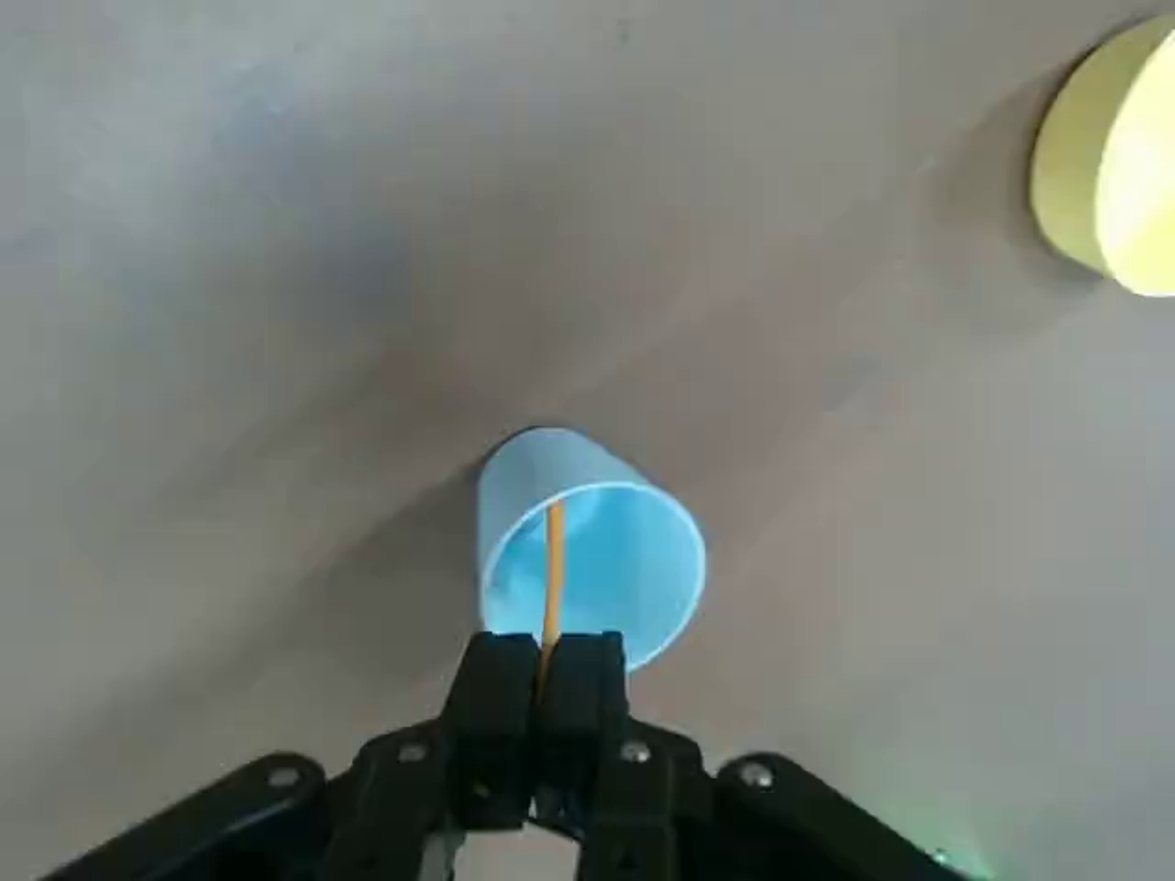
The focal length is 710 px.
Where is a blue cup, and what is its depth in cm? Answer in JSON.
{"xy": [634, 582], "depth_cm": 27.6}
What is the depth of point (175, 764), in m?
0.31
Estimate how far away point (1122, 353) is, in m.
0.38
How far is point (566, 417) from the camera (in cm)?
29.8
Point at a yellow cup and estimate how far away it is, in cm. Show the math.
Position in the image: (1104, 156)
Edge pixels: (1102, 44), (1102, 272)
Span in pixels = 272 − 44 = 228 px
Real span ≈ 9.2 cm
Distance = focal length × real span / span in pixels = 710 × 9.2 / 228 = 28.6 cm
